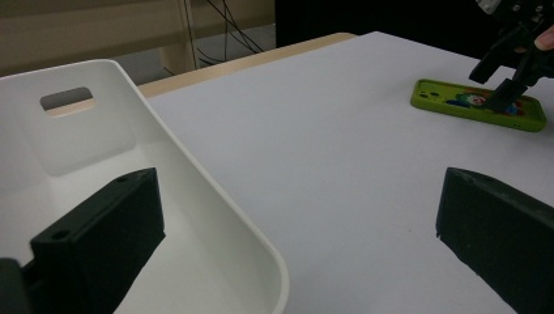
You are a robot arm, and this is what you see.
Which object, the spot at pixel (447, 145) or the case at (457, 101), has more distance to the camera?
case at (457, 101)
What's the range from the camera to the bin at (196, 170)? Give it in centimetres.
15.2
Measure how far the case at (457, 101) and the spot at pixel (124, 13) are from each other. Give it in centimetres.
159.5
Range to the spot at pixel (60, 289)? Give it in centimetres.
5.6
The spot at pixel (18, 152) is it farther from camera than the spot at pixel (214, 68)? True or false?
false
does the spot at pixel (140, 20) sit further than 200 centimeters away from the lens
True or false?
false
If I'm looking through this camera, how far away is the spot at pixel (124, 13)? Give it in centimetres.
142.3
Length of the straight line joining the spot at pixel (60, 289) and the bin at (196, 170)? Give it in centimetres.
9.8
